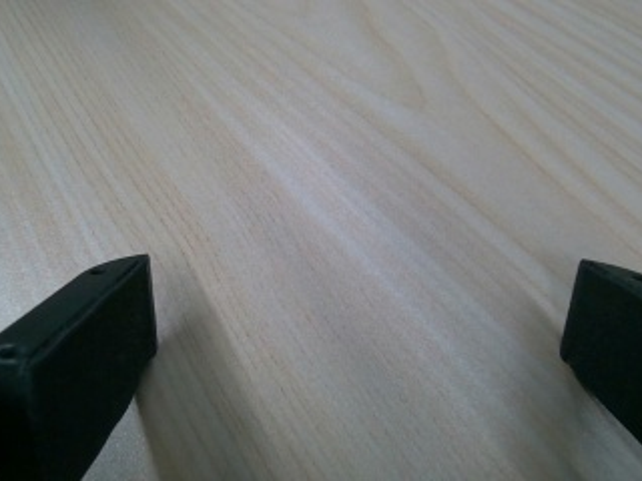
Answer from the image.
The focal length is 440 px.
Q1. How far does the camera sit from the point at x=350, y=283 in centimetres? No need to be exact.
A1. 11 cm

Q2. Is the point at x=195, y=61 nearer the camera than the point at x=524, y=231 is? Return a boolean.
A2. false

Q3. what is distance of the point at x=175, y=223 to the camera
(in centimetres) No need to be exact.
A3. 11 cm

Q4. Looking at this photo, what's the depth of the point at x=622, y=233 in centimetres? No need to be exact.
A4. 11 cm

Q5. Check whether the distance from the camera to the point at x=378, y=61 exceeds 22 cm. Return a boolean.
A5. false

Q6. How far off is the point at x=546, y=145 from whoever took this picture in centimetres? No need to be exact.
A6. 12 cm

